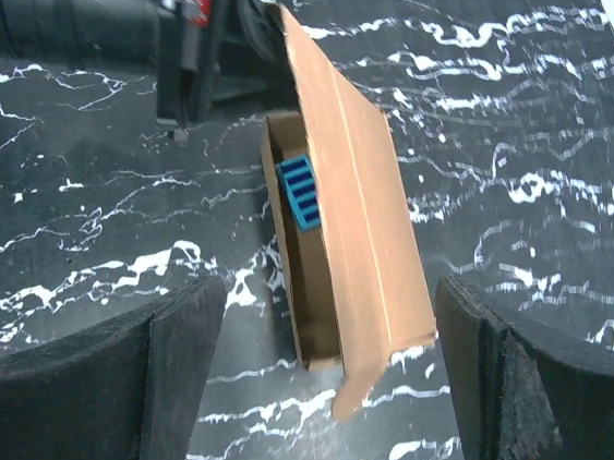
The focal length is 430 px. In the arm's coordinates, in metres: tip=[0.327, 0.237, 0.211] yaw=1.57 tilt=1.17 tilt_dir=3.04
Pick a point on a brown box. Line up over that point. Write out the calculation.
Brown box: pixel (360, 303)
Going straight down, the gripper lands at: (277, 326)
Error right in the picture ≈ 0.026 m
Error up in the picture ≈ 0.000 m
Picture right, in the arm's axes = (cos(yaw), sin(yaw)) = (cos(1.57), sin(1.57)) = (0.001, 1.000)
Picture up, in the arm's axes = (-sin(yaw), cos(yaw)) = (-1.000, 0.001)
Move = error right × picture right + error up × picture up = 0.026 × (0.001, 1.000) + 0.000 × (-1.000, 0.001) = (0.000, 0.026) m
Target = tip + move = (0.327, 0.237) + (0.000, 0.026) = (0.327, 0.263) m
Distance to move = √(0.000² + 0.026²) = 0.026 m
Lined up to begin with (within 0.02 m)? 0.026 ≥ 0.02, so no
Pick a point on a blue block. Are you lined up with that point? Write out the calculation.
Blue block: pixel (295, 172)
Going straight down, the gripper lands at: (277, 326)
Error right in the picture ≈ 0.007 m
Error up in the picture ≈ 0.118 m
Picture right, in the arm's axes = (cos(yaw), sin(yaw)) = (cos(1.57), sin(1.57)) = (0.001, 1.000)
Picture up, in the arm's axes = (-sin(yaw), cos(yaw)) = (-1.000, 0.001)
Move = error right × picture right + error up × picture up = 0.007 × (0.001, 1.000) + 0.118 × (-1.000, 0.001) = (-0.118, 0.007) m
Target = tip + move = (0.327, 0.237) + (-0.118, 0.007) = (0.209, 0.244) m
Distance to move = √((-0.118)² + 0.007²) = 0.118 m
Lined up (within 0.02 m)? 0.118 ≥ 0.02, so no
